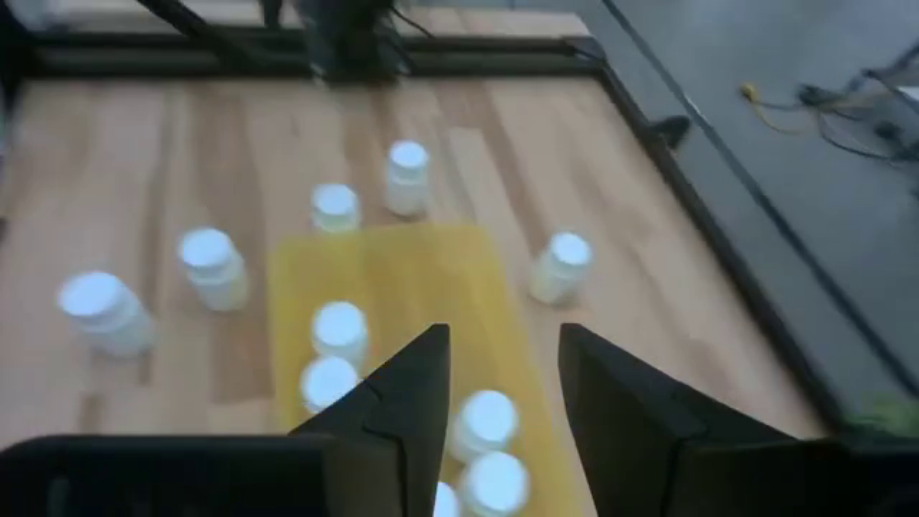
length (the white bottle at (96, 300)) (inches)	2.9
